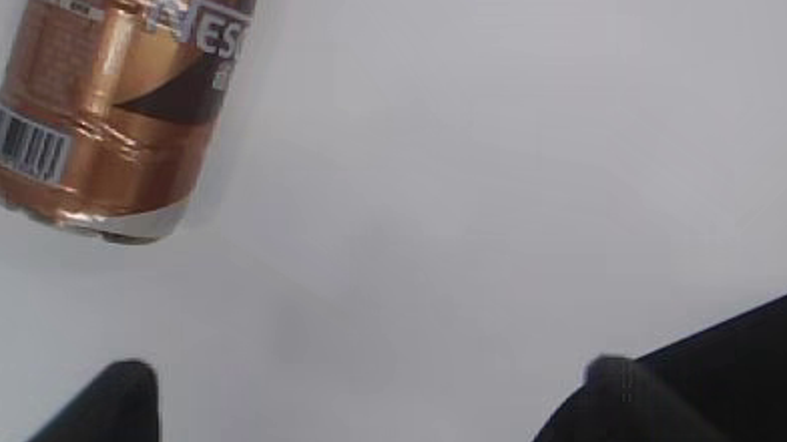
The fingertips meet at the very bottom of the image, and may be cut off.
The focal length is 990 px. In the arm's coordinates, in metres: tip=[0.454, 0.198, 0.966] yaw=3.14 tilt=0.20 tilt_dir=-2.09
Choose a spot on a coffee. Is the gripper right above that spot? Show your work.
Coffee: pixel (139, 23)
Spot straight below the gripper: (300, 151)
Error right in the image ≈ -0.042 m
Error up in the image ≈ 0.042 m
Image right, in the arm's axes = (cos(yaw), sin(yaw)) = (cos(3.14), sin(3.14)) = (-1.000, 0.002)
Image up, in the arm's axes = (-sin(yaw), cos(yaw)) = (-0.002, -1.000)
Move = error right × image right + error up × image up = -0.042 × (-1.000, 0.002) + 0.042 × (-0.002, -1.000) = (0.042, -0.042) m
Goal = tip + move = (0.454, 0.198) + (0.042, -0.042) = (0.496, 0.156) m
Distance to move = √(0.042² + (-0.042)²) = 0.059 m
Lined up (within 0.02 m)? 0.059 ≥ 0.02, so no
